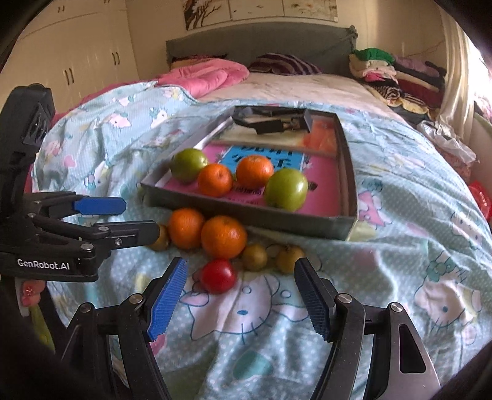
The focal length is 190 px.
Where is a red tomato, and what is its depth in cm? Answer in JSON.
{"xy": [218, 276], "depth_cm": 14.5}
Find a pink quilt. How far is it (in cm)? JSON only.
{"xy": [206, 77], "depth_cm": 74.0}
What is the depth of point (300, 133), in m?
0.289
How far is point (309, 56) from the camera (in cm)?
133.0
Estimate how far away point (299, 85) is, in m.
0.760
